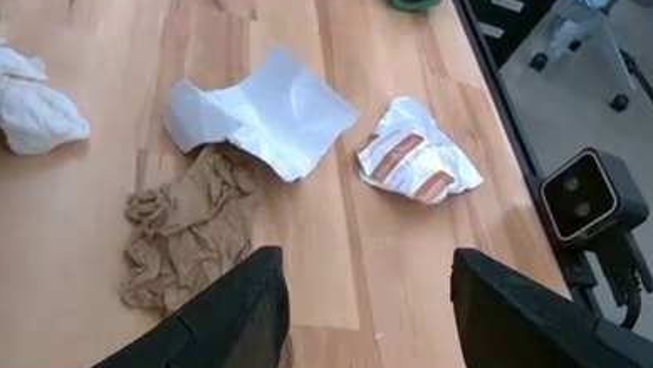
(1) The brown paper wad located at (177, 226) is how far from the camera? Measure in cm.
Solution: 23.5 cm
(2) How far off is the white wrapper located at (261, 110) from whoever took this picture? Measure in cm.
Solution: 29.3 cm
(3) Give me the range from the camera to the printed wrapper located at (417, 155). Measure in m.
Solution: 0.311 m
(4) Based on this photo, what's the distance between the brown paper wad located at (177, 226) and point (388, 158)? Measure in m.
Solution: 0.129 m
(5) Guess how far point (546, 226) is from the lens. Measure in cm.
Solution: 34.1 cm
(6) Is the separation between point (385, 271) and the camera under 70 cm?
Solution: Yes
